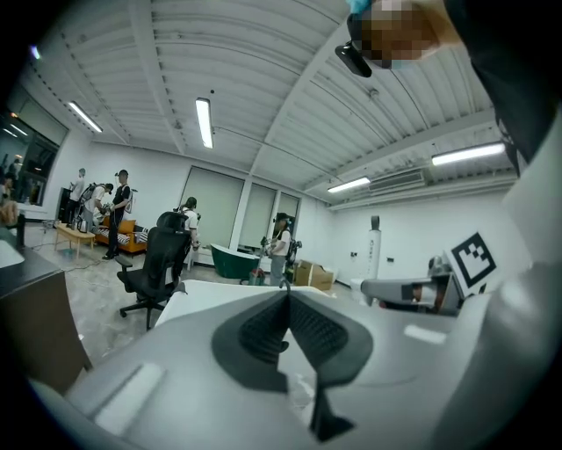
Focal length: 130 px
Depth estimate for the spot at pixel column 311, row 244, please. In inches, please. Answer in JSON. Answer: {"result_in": 163.3}
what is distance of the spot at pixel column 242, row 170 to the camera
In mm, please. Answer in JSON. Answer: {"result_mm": 3219}
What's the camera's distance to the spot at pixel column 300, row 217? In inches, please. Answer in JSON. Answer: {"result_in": 160.1}
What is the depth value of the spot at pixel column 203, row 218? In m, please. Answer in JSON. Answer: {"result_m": 3.048}
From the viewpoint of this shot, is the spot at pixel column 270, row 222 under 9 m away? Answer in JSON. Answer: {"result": true}
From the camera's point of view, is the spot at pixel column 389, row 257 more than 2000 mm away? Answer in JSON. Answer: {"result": true}
